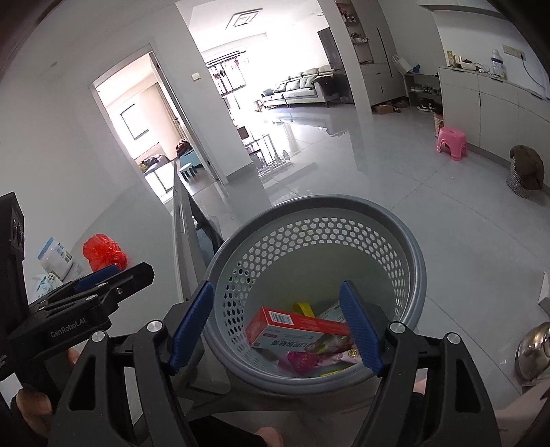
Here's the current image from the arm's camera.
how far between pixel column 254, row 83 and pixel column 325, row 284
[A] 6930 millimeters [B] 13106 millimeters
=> A
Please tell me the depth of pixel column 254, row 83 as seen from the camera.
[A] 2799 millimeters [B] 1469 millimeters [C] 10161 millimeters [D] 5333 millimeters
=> D
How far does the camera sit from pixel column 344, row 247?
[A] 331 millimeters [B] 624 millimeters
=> A
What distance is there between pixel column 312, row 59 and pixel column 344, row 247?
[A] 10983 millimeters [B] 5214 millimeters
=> B
